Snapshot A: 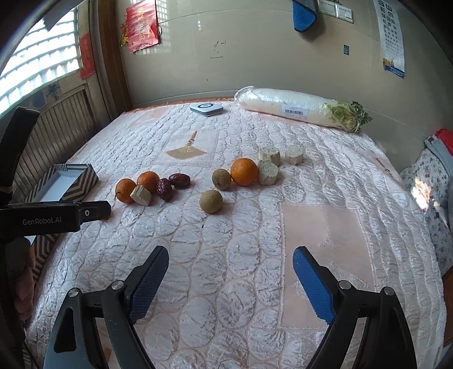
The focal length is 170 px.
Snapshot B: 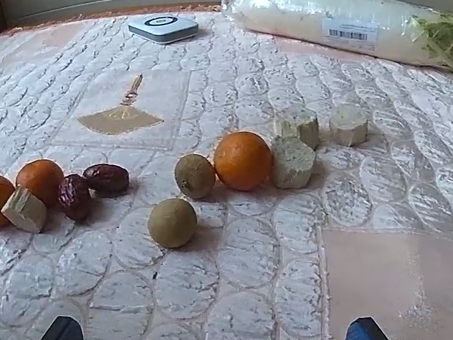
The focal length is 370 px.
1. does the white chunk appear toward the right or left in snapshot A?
left
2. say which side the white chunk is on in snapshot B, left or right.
left
